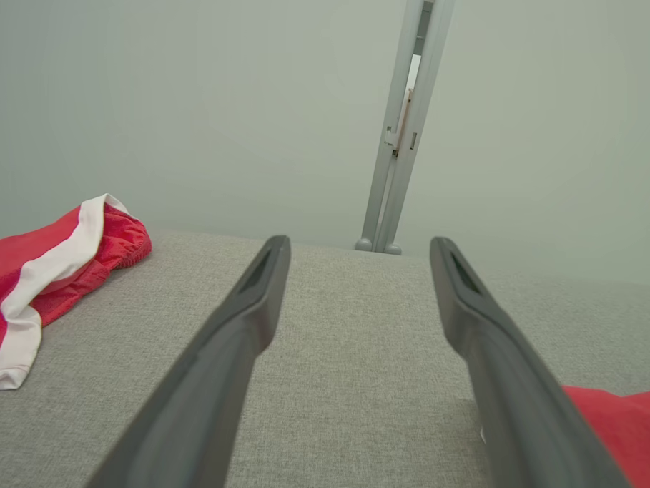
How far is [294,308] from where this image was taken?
351 mm

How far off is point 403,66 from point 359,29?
0.109 m

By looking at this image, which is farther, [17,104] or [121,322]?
[17,104]

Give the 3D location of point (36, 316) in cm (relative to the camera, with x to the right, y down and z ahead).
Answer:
(-23.3, 5.9, 29.3)

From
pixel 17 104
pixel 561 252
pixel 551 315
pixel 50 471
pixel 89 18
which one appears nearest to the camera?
pixel 50 471

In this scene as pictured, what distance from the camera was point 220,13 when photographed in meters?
0.619

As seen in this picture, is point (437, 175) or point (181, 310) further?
point (437, 175)

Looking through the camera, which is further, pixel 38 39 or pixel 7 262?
pixel 38 39

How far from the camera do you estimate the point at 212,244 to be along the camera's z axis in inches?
18.34

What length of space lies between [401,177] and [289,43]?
0.348 metres

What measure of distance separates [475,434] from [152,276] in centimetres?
33.3

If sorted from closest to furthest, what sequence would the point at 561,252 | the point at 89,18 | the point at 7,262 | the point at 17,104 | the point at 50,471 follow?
the point at 50,471 < the point at 7,262 < the point at 89,18 < the point at 17,104 < the point at 561,252

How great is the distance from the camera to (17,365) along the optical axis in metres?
0.255

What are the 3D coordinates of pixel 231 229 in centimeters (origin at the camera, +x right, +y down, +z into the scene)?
(-21.1, -3.4, 81.0)

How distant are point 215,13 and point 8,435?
0.665 metres

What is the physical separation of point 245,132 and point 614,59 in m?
0.775

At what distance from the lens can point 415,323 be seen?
1.154ft

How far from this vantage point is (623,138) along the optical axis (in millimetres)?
721

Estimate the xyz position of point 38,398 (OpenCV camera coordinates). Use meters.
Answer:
(-0.191, 0.103, 0.242)

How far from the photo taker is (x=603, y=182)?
0.767 m

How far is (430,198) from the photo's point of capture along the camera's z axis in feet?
2.562

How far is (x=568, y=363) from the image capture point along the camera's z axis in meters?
0.328

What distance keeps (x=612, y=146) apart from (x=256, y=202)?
81.4 centimetres
